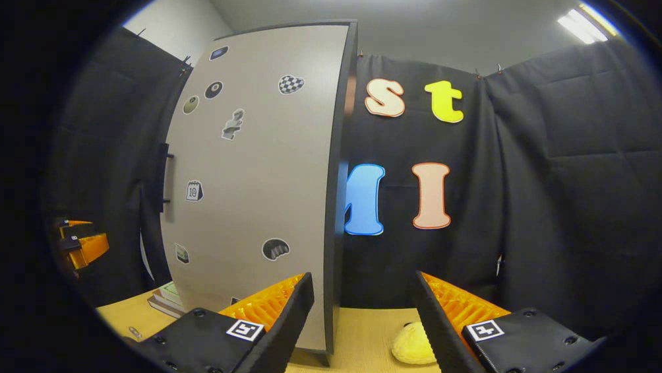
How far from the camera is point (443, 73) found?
87.2 cm

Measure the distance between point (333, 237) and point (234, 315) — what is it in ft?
0.78

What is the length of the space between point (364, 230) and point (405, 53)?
3.663 ft

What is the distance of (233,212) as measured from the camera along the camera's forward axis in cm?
32.5

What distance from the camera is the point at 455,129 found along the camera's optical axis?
81.3 cm

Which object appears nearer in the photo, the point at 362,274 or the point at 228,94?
the point at 228,94

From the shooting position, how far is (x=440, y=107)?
84.3 centimetres

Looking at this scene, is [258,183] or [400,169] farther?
[400,169]

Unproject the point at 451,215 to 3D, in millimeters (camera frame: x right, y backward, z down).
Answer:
(498, -764, 139)

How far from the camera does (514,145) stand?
0.61 meters

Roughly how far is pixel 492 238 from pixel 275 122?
2.935 ft

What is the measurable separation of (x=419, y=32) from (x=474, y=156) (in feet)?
3.48

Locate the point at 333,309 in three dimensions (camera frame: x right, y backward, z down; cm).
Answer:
(-0.4, -29.8, 23.1)

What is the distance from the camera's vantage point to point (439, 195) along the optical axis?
2.573ft

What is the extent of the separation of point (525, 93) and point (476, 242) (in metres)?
0.80

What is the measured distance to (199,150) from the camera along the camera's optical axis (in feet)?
1.07

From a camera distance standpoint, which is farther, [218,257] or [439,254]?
[439,254]

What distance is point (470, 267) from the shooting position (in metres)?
0.67

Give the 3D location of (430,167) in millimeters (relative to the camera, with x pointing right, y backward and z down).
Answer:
(414, -806, -93)

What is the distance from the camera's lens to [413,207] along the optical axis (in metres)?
0.80

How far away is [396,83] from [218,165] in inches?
35.95
